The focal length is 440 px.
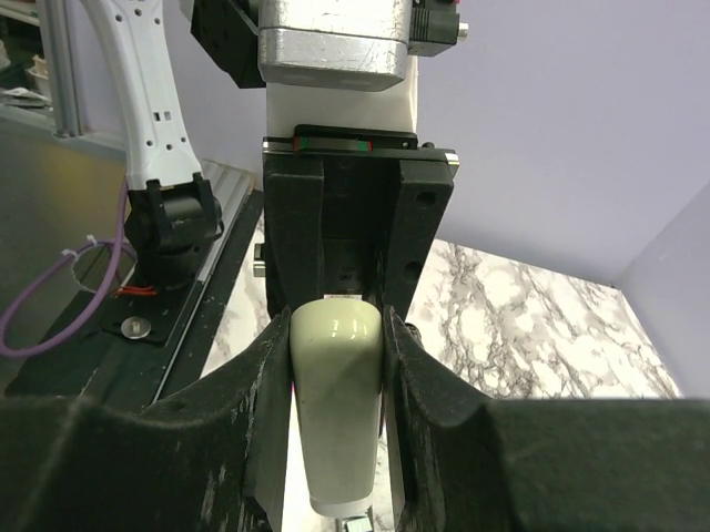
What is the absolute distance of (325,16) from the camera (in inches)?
4.52

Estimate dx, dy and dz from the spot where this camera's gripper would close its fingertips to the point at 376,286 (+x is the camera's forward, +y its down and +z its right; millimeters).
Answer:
(45, -12, 14)

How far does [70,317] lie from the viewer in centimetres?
46.3

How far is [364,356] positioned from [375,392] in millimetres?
16

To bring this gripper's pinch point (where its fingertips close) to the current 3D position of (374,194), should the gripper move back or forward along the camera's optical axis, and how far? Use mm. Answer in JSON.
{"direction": "forward", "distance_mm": 31}

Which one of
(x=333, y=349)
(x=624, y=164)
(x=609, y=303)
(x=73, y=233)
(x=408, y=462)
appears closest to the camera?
(x=408, y=462)

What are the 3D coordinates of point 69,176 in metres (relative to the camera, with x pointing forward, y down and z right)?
(0.623, -0.132, -0.417)

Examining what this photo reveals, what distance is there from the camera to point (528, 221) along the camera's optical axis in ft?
2.645

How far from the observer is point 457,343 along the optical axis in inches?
24.23

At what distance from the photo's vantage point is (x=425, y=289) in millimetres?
680

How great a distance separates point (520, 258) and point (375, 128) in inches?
29.97

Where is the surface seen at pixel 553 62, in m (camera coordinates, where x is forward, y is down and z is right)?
(0.630, -0.301, 0.285)

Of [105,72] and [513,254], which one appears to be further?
[513,254]

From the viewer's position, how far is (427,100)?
67.1 centimetres

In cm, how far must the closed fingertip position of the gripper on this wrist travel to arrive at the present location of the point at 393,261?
4.5

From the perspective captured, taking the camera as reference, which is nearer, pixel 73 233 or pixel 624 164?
pixel 73 233

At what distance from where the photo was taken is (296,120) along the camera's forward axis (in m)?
0.164

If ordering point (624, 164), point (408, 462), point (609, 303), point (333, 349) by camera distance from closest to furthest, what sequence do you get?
point (408, 462) → point (333, 349) → point (624, 164) → point (609, 303)

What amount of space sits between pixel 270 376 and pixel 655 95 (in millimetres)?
781

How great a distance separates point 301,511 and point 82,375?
0.816ft

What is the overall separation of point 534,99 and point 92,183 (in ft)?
2.205

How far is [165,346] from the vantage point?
475 mm

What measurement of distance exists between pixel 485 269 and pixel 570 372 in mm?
219

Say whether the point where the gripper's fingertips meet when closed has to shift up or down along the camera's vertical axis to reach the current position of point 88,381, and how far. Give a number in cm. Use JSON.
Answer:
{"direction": "down", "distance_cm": 9.1}

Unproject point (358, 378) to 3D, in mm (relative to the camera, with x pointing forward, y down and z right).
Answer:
(128, 32, 0)

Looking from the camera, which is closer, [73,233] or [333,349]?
[333,349]

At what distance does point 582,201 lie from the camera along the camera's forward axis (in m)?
0.775
